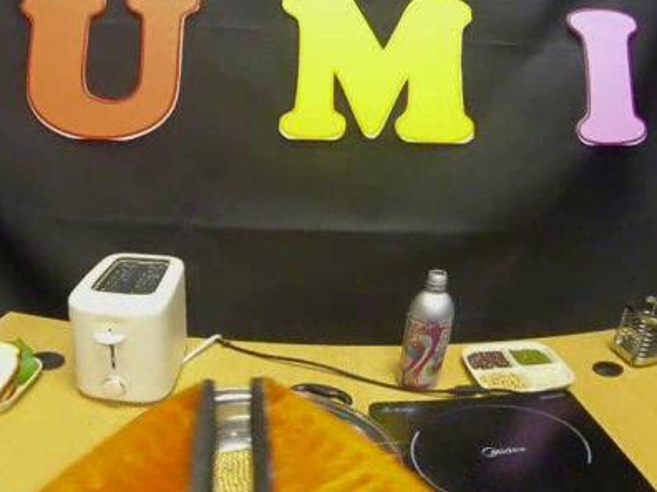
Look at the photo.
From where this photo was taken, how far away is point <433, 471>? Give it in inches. About 18.1 inches
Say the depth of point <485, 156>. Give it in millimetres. About 895 millimetres
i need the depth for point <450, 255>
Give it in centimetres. About 91.9 centimetres
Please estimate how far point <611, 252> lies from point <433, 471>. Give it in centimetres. About 69.1 centimetres
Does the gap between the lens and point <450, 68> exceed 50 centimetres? Yes
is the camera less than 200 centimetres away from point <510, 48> Yes
